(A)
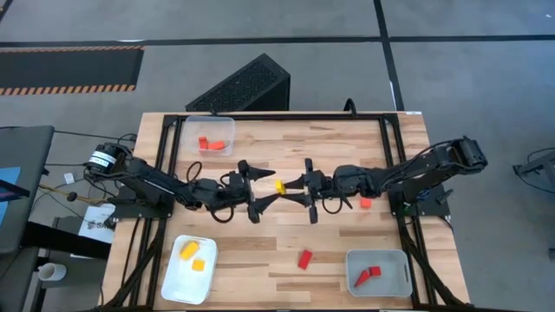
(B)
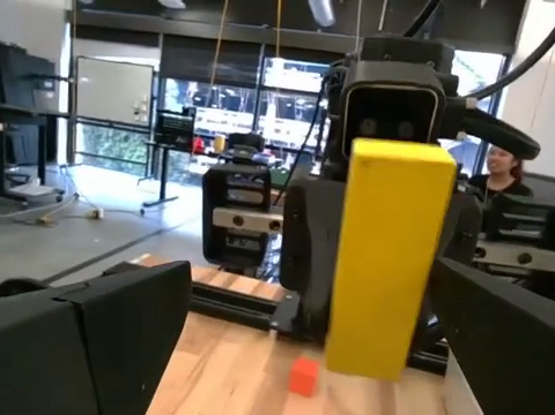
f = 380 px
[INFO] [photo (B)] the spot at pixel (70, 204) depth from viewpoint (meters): 3.82
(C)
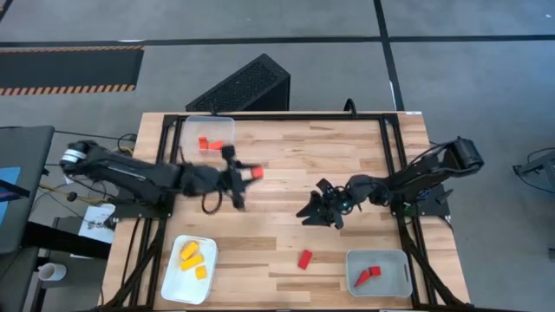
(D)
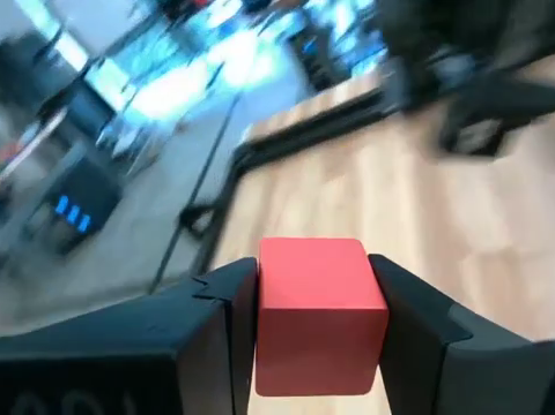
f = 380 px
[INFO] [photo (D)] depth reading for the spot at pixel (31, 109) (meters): 3.82
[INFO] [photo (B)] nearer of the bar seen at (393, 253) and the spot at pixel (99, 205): bar seen at (393, 253)
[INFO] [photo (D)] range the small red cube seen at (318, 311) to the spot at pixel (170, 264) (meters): 2.29
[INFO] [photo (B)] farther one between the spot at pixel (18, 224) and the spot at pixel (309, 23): spot at pixel (309, 23)
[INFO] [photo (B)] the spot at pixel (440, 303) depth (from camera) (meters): 0.10
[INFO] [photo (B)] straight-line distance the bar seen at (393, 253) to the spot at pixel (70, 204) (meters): 4.31
